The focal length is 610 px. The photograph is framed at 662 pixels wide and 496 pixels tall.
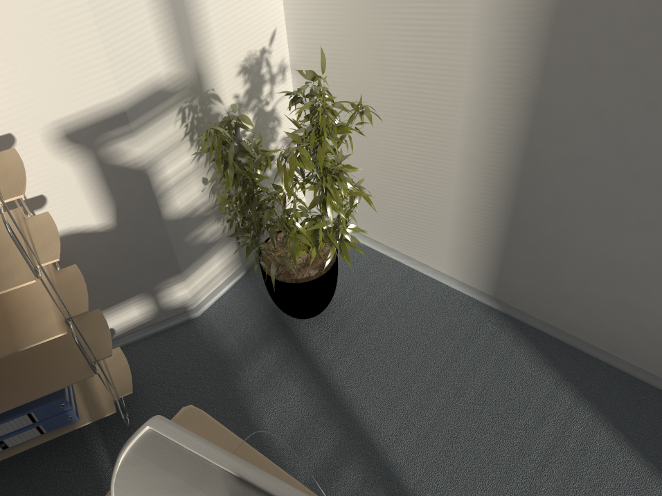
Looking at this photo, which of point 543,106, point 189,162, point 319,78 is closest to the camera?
point 543,106

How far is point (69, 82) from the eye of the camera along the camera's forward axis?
1.85 m

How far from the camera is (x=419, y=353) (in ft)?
8.33

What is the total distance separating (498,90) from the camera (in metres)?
2.03

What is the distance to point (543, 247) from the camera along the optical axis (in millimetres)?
2327

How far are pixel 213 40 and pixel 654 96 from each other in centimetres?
144

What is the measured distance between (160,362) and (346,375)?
783 mm

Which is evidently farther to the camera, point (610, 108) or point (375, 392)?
point (375, 392)

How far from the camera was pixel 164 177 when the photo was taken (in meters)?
2.26

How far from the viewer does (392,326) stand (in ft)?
8.67

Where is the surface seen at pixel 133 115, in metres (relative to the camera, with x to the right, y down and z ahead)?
(-0.65, -0.44, 2.03)

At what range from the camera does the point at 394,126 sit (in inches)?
95.4

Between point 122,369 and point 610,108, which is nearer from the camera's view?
point 610,108

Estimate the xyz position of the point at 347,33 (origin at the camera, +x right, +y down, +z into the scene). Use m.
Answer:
(0.06, -0.80, 2.28)

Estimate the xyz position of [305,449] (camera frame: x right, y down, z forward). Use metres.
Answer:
(-0.09, 0.75, 2.28)

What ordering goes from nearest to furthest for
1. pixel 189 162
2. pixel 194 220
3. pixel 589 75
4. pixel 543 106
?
pixel 589 75
pixel 543 106
pixel 189 162
pixel 194 220

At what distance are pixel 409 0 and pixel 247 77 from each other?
709 millimetres

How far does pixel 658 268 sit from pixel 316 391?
1323 millimetres

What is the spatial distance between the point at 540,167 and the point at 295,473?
1.39 metres

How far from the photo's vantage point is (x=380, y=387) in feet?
8.00

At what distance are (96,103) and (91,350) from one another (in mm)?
822

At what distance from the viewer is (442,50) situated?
6.78 ft

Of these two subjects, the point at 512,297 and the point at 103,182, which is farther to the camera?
the point at 512,297
